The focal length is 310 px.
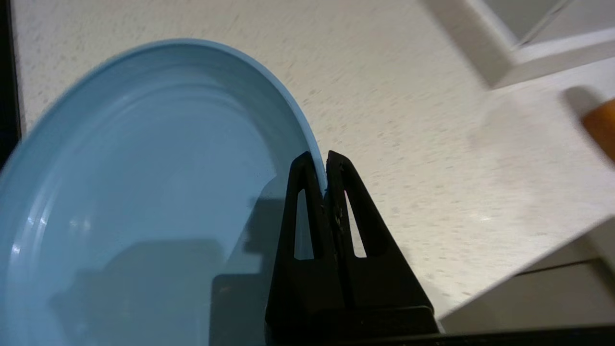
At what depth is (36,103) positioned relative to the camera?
0.252 meters

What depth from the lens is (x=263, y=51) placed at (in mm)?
313

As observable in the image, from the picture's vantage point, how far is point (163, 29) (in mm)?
306

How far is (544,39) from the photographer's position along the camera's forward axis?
0.309m

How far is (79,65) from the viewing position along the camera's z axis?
0.276 m

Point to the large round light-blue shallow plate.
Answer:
(144, 191)

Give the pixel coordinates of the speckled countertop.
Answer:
(432, 144)
